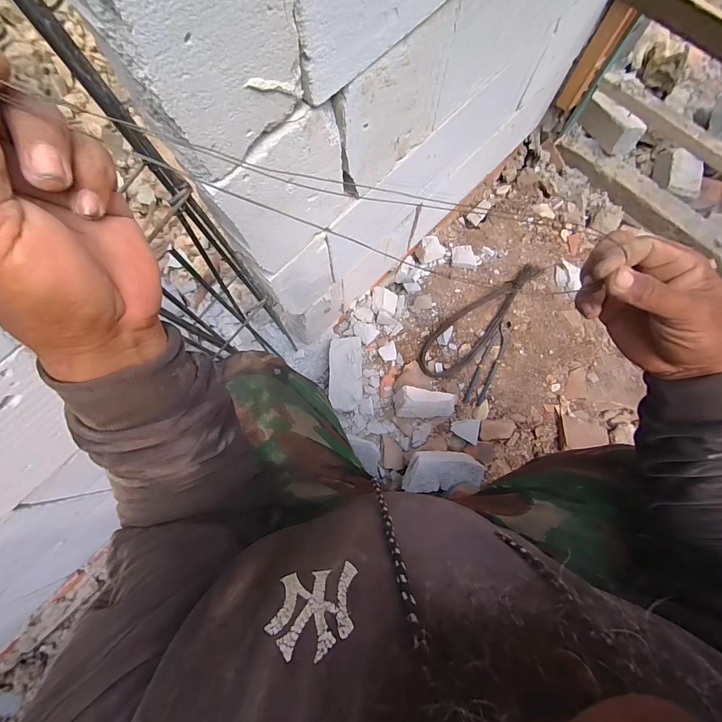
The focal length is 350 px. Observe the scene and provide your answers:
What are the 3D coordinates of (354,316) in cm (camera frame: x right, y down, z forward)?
(-1.7, -12.6, 100.1)

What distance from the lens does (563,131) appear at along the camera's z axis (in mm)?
1069

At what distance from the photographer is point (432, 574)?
0.817 ft

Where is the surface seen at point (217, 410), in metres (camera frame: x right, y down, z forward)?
(-0.116, 0.040, 0.284)

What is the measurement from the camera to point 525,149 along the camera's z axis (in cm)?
115.2

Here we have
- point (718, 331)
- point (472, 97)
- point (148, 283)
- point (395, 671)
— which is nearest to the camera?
point (395, 671)

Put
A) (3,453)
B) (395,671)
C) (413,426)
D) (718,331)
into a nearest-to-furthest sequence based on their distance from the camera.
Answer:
(395,671) < (718,331) < (3,453) < (413,426)

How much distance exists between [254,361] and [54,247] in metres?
0.315

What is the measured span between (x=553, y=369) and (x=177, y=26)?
95.7cm

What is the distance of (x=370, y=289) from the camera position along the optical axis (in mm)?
982

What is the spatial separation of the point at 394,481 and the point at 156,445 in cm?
63.9

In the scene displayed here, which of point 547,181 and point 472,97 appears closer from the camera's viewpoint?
point 472,97

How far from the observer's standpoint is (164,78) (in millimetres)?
241

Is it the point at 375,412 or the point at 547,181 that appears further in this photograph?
the point at 547,181

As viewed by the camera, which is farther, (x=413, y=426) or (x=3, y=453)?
(x=413, y=426)

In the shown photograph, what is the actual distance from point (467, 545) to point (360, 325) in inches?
29.01

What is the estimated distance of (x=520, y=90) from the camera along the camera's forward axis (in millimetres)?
774

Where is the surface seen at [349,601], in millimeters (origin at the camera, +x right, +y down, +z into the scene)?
(-7, 149, 217)

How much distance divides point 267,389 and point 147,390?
23.1 centimetres

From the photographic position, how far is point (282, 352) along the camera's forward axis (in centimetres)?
92.3

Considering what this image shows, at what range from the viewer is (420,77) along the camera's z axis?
457 mm

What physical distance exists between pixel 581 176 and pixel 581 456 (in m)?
1.009

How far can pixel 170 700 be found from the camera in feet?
0.511
